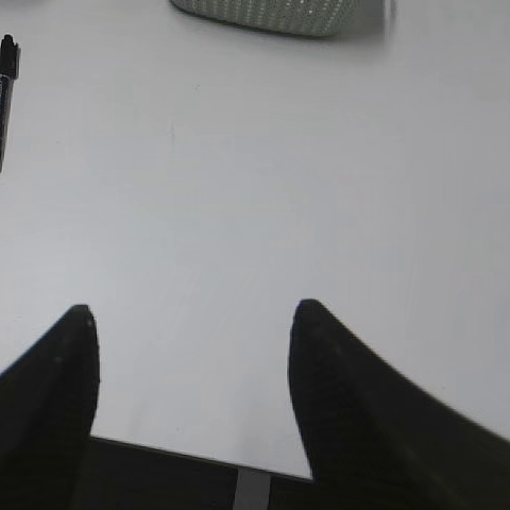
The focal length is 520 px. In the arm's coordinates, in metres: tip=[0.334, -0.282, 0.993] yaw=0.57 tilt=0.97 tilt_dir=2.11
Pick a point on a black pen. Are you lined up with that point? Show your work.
Black pen: at (7, 71)
Spot straight below the gripper: (176, 467)
Offset right in the image ≈ -0.141 m
Offset up in the image ≈ 0.299 m
Image right, in the arm's axes = (cos(yaw), sin(yaw)) = (cos(0.57), sin(0.57)) = (0.842, 0.540)
Image up, in the arm's axes = (-sin(yaw), cos(yaw)) = (-0.540, 0.842)
Move = offset right × image right + offset up × image up = -0.141 × (0.842, 0.540) + 0.299 × (-0.540, 0.842) = (-0.280, 0.176) m
New position = tip + move = (0.334, -0.282) + (-0.280, 0.176) = (0.054, -0.106) m
Length of the move = √((-0.280)² + 0.176²) = 0.331 m
Lined up (within 0.02 m)? 0.331 ≥ 0.02, so no
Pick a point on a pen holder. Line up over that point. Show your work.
Pen holder: at (315, 18)
Spot straight below the gripper: (176, 467)
Offset right in the image ≈ 0.120 m
Offset up in the image ≈ 0.367 m
Image right, in the arm's axes = (cos(yaw), sin(yaw)) = (cos(0.57), sin(0.57)) = (0.842, 0.540)
Image up, in the arm's axes = (-sin(yaw), cos(yaw)) = (-0.540, 0.842)
Move = offset right × image right + offset up × image up = 0.120 × (0.842, 0.540) + 0.367 × (-0.540, 0.842) = (-0.097, 0.374) m
New position = tip + move = (0.334, -0.282) + (-0.097, 0.374) = (0.237, 0.092) m
Length of the move = √((-0.097)² + 0.374²) = 0.386 m
Lined up to begin with (within 0.02 m)? 0.386 ≥ 0.02, so no
